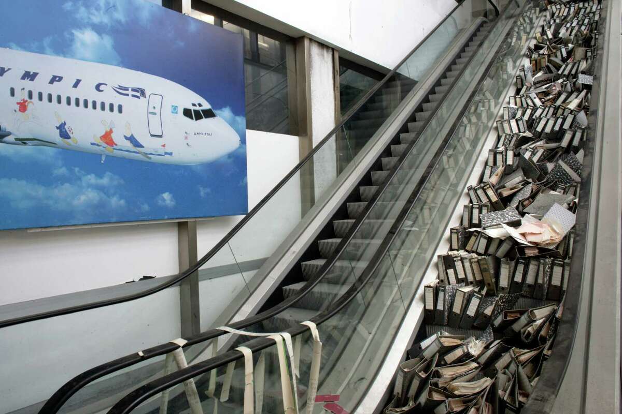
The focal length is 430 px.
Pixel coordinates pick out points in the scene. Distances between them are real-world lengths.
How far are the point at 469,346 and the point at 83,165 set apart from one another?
2872mm

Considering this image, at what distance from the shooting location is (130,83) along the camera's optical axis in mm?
3273

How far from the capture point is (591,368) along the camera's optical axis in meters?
1.26

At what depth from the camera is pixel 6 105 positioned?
8.61 ft

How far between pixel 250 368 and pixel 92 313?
1.22 m

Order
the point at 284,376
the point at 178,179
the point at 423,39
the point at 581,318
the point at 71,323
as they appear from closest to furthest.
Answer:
the point at 581,318
the point at 284,376
the point at 71,323
the point at 178,179
the point at 423,39

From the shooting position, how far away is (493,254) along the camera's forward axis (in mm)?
3443

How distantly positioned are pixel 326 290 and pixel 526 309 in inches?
52.7

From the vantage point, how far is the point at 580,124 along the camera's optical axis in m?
4.49

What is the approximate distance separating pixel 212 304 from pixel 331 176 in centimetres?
206

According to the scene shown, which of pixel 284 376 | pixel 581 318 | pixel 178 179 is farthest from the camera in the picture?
pixel 178 179

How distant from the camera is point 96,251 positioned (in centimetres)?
319

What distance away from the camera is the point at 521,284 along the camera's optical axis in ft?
10.4

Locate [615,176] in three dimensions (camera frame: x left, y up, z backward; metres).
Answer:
(-1.60, 0.16, -2.26)

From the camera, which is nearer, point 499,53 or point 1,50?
point 1,50

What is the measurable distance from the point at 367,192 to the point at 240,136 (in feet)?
5.09

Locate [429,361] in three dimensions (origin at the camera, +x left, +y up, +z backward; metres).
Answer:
(-0.72, -0.94, -2.62)

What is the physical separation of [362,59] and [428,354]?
483 centimetres

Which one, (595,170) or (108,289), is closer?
(595,170)

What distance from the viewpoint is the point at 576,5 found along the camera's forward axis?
8500 millimetres

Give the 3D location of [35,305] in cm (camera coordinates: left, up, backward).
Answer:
(167, -59, -261)

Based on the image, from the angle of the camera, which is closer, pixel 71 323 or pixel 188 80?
pixel 71 323

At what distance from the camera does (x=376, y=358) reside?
2.75 meters
